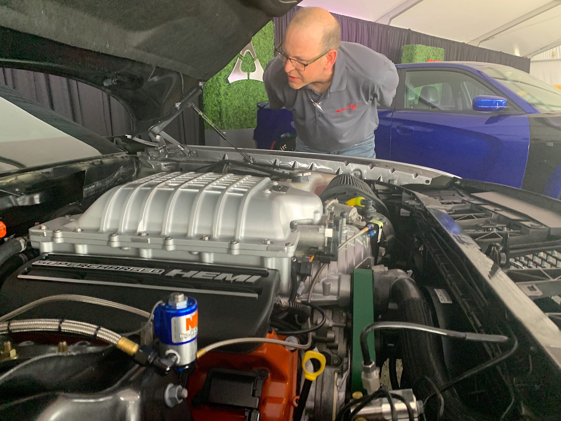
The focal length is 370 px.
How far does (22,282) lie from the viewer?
0.84 meters

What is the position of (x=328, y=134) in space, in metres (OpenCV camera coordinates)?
(0.30, -0.47, 2.29)

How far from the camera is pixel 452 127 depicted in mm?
2969

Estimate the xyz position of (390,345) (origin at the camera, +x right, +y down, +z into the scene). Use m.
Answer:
(0.30, 0.36, 0.98)

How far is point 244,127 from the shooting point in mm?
5879

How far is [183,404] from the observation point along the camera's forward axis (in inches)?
25.2

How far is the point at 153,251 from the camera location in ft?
3.09

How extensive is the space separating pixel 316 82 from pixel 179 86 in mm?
1040

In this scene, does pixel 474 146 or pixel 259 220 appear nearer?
pixel 259 220

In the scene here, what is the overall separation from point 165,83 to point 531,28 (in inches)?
455

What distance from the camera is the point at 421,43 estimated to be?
352 inches

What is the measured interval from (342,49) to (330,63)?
0.68ft

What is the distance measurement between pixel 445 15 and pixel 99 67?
8907mm

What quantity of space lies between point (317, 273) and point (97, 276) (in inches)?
21.8

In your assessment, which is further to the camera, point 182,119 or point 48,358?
point 182,119

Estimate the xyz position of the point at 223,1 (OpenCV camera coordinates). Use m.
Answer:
(-0.16, -0.58, 1.02)

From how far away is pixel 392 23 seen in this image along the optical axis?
25.9 ft

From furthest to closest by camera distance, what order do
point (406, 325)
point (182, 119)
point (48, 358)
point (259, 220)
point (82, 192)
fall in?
point (182, 119), point (82, 192), point (259, 220), point (406, 325), point (48, 358)

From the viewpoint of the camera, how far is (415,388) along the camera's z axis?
2.45ft

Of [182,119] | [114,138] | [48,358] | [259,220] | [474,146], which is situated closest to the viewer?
[48,358]

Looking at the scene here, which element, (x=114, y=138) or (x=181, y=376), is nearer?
(x=181, y=376)

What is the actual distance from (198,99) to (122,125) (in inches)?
54.7

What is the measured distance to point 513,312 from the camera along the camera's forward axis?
647 millimetres
